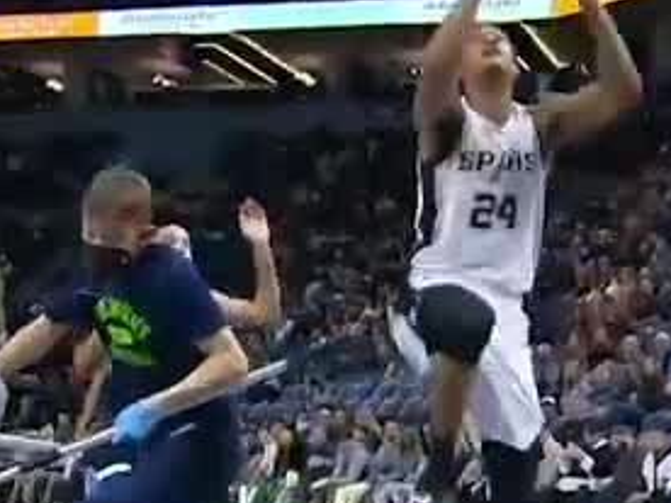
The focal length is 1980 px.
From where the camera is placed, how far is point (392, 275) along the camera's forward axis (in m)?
26.9

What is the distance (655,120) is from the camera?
29.4m

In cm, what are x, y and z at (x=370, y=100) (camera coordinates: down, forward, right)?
(-259, 3453, 61)

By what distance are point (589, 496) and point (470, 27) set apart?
955 centimetres

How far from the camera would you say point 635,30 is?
3176 centimetres

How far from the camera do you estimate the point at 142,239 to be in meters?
5.16

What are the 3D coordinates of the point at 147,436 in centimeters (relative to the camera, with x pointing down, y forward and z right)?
(47, 501, -48)

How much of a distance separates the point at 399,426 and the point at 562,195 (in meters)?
13.0

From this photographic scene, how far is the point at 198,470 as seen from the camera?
16.9 feet

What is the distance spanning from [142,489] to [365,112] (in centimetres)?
2928

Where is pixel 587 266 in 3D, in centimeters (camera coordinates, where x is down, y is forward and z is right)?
(17, 2221, 281)

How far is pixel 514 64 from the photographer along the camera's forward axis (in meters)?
4.74

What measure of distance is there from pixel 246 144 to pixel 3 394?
29.7 metres

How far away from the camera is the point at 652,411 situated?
14.1 metres

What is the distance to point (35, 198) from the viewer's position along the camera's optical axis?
36264 millimetres

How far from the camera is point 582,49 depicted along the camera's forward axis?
3337 centimetres

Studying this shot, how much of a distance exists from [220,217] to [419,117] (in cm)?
2752
